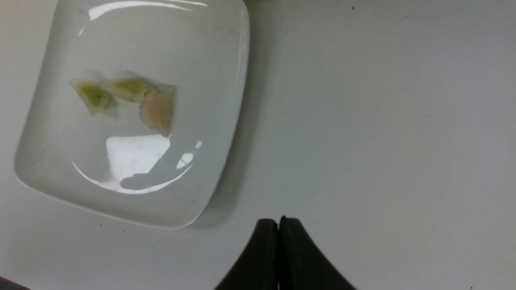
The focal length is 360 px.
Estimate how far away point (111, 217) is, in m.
0.364
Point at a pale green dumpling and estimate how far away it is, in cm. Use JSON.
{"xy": [127, 89], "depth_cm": 37.4}
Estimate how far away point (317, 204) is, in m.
0.326
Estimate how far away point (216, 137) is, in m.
0.351
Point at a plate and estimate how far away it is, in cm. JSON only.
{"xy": [138, 176], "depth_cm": 37.0}
